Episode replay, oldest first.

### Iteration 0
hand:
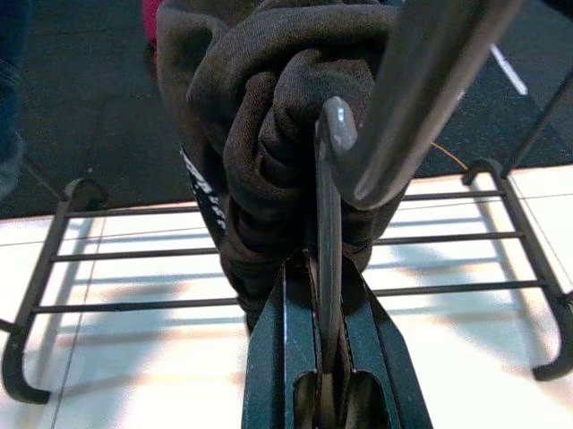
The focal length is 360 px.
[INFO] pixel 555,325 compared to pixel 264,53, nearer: Pixel 264,53.
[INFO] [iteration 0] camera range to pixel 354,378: 6.6cm.

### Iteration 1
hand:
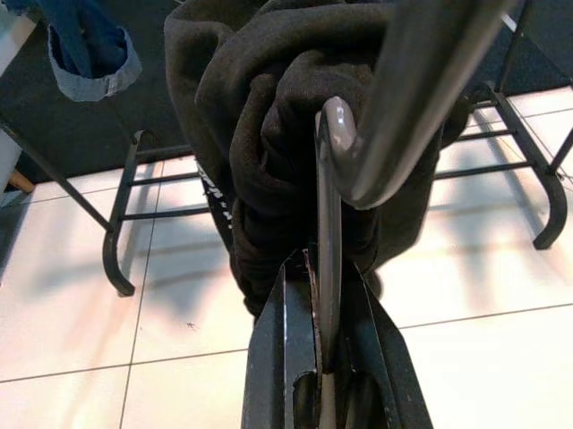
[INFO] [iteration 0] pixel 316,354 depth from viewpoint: 6.7cm.
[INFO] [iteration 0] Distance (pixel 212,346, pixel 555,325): 68.5cm.
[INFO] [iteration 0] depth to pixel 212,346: 72.9cm.
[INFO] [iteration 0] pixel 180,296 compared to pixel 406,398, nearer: Pixel 406,398.
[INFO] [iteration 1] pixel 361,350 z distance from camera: 6.8cm.
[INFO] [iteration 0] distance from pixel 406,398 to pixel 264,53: 8.4cm.
